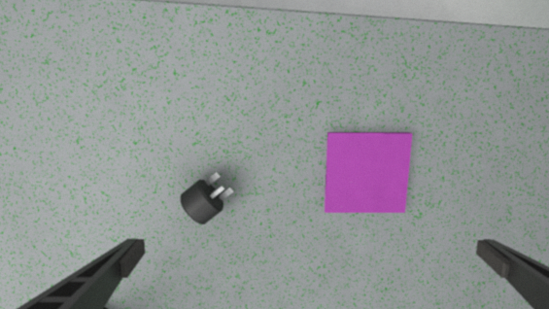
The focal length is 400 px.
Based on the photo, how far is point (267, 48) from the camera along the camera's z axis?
1.360 feet

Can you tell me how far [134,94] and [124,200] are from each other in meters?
0.118

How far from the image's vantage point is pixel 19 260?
465 millimetres

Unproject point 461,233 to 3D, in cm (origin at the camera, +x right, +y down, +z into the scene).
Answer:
(21.9, 9.3, 46.8)

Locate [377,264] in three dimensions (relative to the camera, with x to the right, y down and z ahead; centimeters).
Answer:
(12.2, 13.1, 47.5)

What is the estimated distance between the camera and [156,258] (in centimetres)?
46.8

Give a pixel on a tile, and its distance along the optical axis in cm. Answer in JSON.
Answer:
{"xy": [367, 172], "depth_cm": 44.1}

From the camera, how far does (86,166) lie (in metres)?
0.441

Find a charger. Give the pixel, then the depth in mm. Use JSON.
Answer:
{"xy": [204, 199], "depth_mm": 408}

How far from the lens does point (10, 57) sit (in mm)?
413

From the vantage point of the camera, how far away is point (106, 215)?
454mm

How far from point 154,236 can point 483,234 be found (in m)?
0.381

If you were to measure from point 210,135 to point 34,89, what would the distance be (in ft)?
0.600

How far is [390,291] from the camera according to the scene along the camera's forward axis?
48.4 centimetres

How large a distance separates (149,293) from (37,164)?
19.0 centimetres

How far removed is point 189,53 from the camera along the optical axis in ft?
1.360
